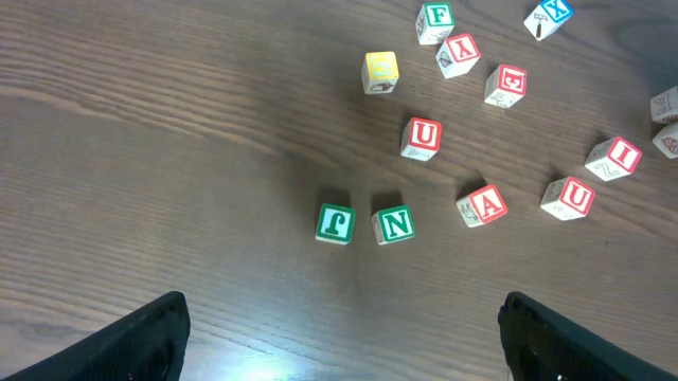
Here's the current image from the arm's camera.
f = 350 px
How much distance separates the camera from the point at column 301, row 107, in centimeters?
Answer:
35.8cm
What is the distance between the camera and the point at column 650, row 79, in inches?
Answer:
16.0in
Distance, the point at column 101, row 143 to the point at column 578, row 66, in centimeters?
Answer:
52.7cm
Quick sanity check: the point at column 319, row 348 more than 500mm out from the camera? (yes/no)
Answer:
no
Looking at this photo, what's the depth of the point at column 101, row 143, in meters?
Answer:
0.330m
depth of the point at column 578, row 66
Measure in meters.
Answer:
0.401m
